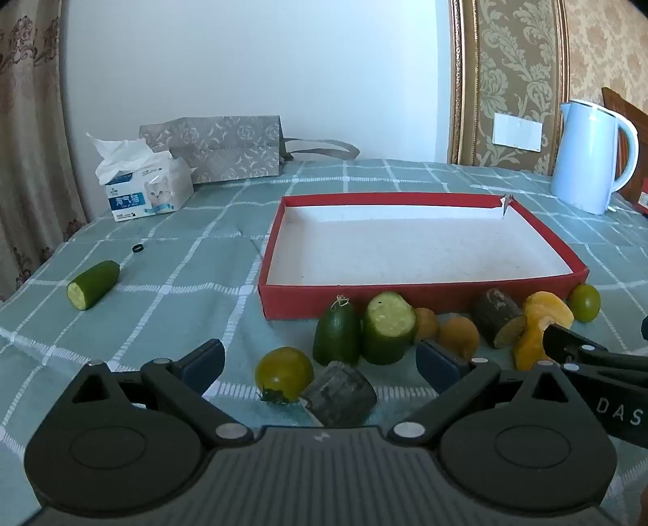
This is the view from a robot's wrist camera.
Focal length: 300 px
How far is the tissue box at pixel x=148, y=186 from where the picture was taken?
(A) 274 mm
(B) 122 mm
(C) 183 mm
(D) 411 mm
D
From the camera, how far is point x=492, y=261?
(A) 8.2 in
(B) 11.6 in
B
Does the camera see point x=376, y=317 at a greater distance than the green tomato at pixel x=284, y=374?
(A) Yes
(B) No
A
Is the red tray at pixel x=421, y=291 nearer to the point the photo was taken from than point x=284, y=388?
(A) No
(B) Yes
A
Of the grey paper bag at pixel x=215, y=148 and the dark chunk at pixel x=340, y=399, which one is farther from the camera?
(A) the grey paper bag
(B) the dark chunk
A
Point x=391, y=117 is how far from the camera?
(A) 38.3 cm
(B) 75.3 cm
B
